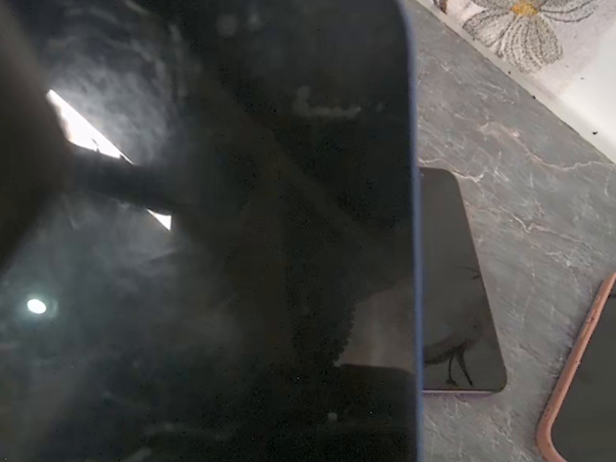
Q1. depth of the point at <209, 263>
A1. Roughly 82 millimetres.

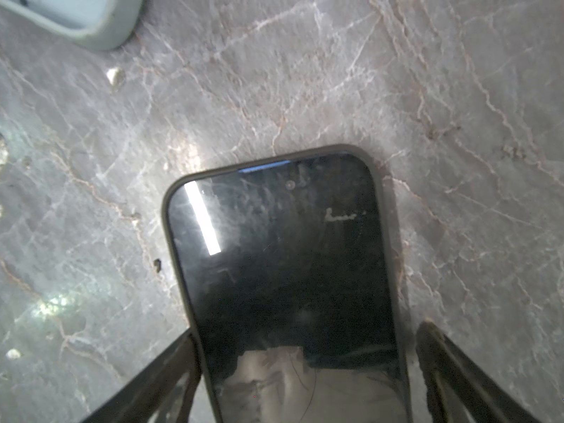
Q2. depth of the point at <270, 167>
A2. Roughly 87 millimetres.

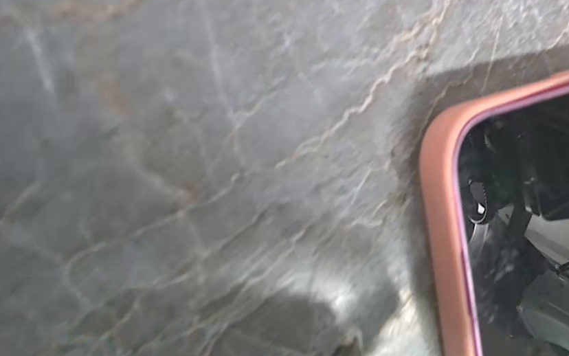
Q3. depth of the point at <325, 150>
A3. Roughly 103 millimetres.

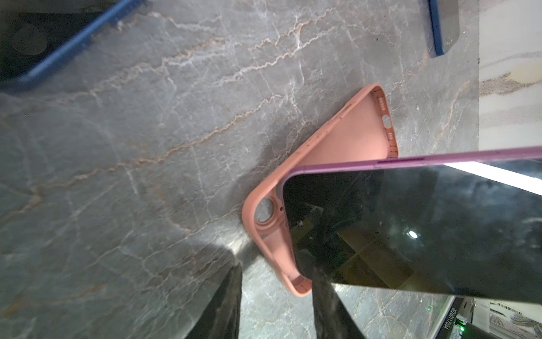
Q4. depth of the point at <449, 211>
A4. Roughly 77 millimetres.

